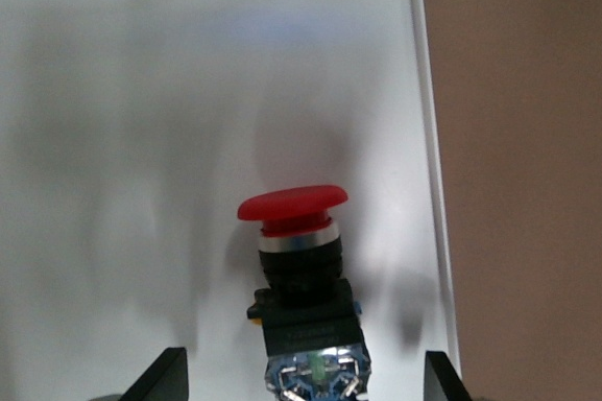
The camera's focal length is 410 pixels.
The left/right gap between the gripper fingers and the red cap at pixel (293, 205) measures 0.4 cm left.
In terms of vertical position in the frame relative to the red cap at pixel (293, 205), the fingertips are further down.
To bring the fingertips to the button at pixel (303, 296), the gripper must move 0.1 cm left, 3.3 cm up and 1.7 cm back.
